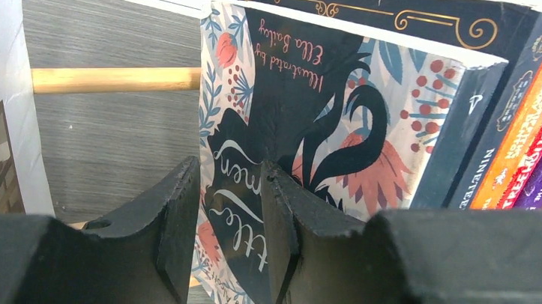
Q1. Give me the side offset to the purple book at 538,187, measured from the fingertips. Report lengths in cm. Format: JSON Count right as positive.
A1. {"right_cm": 14.7}

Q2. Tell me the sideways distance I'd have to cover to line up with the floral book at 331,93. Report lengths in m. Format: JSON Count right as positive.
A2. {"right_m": 0.033}

